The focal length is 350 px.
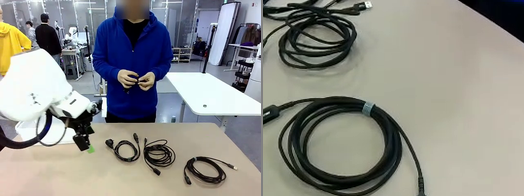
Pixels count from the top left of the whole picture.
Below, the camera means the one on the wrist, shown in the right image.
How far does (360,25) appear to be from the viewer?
60.5cm

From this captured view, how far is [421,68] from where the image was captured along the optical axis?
0.54m

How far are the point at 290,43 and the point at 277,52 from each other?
3.0 cm

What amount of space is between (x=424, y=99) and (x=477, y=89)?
88 mm

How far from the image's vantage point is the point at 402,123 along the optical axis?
461mm

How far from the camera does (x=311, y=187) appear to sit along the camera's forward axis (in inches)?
15.01

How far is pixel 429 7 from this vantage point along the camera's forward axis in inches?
26.34

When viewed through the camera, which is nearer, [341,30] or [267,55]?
[267,55]

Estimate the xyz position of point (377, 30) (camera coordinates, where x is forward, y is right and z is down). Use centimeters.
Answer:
(59.9, -2.6, -11.5)

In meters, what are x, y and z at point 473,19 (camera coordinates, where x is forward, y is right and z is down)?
(0.657, 0.155, -0.150)

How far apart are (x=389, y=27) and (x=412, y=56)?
0.08 m

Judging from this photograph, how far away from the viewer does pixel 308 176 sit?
1.278 feet

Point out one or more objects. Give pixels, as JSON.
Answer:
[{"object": "silver-tipped cable", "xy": [341, 145]}]

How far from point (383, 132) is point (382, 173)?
0.06 m

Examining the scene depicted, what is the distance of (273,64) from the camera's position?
0.52 meters

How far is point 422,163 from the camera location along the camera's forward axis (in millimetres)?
422

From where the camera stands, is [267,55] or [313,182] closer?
[313,182]

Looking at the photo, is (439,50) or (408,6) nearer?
(439,50)
